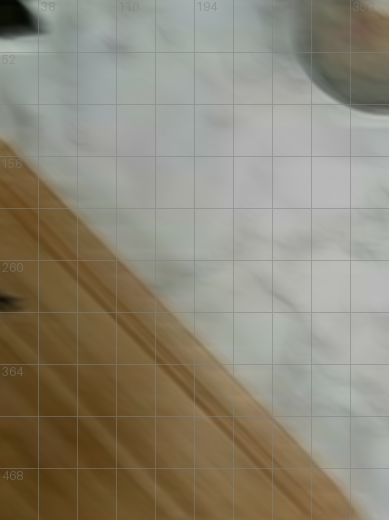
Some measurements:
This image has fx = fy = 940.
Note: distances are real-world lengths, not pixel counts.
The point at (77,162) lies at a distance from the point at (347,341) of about 18.3 cm.
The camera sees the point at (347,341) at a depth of 52.3 cm.
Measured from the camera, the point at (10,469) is 50.7 cm away.
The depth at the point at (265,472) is 50.2 cm.
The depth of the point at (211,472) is 50.3 cm.
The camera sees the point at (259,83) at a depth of 54.1 cm.
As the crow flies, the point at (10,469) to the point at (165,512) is 8.9 cm.
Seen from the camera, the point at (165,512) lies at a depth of 50.2 cm.
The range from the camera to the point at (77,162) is 53.7 cm.
